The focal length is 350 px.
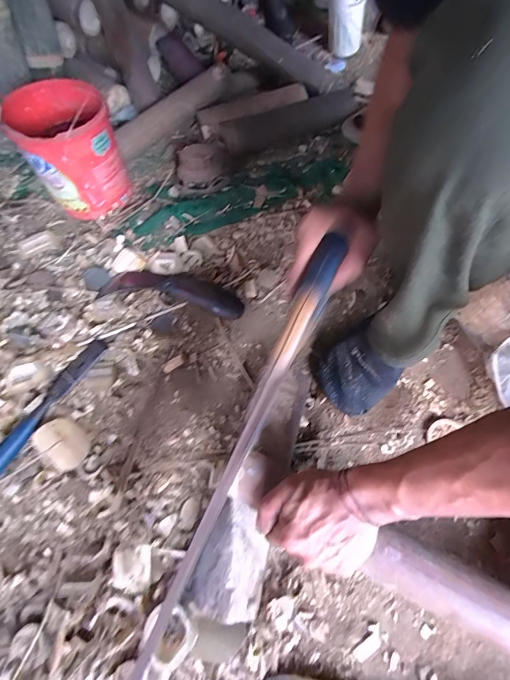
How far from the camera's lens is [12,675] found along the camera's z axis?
0.39m

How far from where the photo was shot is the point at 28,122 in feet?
1.79

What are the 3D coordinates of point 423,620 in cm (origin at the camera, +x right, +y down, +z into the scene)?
(18.7, 30.8, 40.1)

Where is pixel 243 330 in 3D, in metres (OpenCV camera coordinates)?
(-0.016, -0.017, 0.540)

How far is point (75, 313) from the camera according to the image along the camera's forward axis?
0.55 m

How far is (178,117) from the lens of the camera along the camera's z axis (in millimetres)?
657

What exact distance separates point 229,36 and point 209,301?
731 millimetres

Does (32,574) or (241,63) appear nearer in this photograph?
(32,574)

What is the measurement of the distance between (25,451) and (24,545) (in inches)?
4.24

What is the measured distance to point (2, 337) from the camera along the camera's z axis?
51.2 centimetres

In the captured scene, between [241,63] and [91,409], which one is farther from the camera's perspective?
[241,63]

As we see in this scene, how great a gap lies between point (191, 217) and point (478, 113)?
51.4 centimetres

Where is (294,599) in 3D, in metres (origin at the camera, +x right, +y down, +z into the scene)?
(0.046, 0.290, 0.414)

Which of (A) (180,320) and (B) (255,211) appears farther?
(B) (255,211)

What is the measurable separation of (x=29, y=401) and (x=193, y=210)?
37.1cm

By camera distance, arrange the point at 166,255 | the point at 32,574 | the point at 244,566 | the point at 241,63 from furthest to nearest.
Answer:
the point at 241,63 > the point at 166,255 > the point at 32,574 > the point at 244,566

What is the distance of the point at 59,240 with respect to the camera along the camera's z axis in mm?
592

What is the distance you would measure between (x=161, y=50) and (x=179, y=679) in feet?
3.34

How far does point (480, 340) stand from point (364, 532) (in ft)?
1.12

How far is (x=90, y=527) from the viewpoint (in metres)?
0.45

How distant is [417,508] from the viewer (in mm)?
293

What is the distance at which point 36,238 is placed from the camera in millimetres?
582

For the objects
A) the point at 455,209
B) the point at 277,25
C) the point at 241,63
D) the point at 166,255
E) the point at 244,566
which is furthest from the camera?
the point at 277,25
